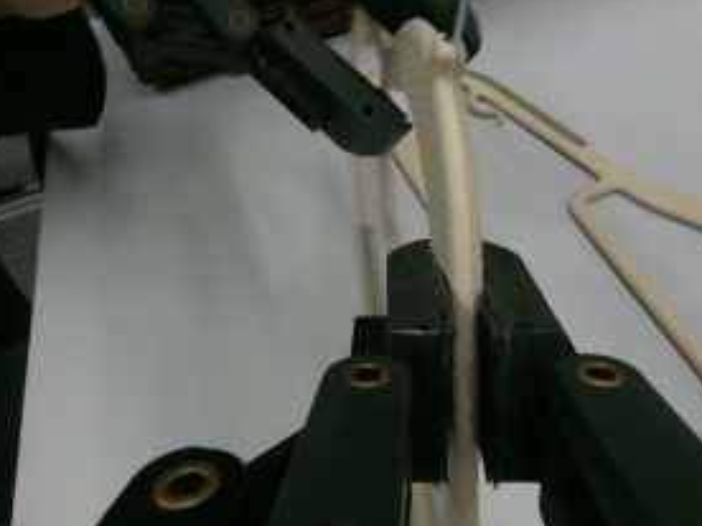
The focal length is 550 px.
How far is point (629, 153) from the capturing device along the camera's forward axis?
0.817ft

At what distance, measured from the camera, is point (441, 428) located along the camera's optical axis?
0.080m

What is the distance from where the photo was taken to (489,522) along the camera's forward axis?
0.170 meters

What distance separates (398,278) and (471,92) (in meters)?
0.233

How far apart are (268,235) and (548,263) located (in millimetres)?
127

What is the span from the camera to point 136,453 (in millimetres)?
209

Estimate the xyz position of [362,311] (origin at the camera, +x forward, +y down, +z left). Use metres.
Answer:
(0.228, 0.020, -0.005)

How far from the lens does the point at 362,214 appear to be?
260 millimetres

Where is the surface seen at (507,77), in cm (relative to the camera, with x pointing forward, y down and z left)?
(30.0, -10.4, -8.8)

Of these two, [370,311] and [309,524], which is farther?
[370,311]

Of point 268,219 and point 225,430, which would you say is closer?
point 225,430

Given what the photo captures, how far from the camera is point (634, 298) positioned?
205 mm

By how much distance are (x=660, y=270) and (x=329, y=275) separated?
13.6cm

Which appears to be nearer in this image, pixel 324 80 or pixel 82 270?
pixel 324 80

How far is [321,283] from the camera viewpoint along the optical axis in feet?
0.787

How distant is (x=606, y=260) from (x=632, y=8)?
195 mm

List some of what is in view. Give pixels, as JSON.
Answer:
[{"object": "lifted hanger", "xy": [448, 191]}]

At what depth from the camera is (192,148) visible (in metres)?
0.315
